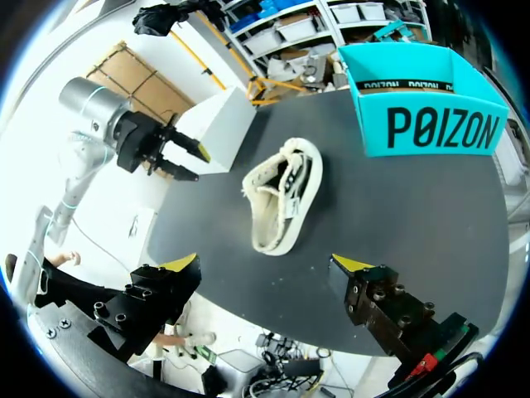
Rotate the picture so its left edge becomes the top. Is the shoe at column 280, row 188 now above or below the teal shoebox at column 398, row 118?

Above.

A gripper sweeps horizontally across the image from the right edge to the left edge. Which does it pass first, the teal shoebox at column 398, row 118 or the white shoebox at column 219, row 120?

The teal shoebox.

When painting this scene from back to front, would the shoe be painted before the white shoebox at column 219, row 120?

No.

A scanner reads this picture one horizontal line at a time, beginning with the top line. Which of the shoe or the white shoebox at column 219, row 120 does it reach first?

The white shoebox.

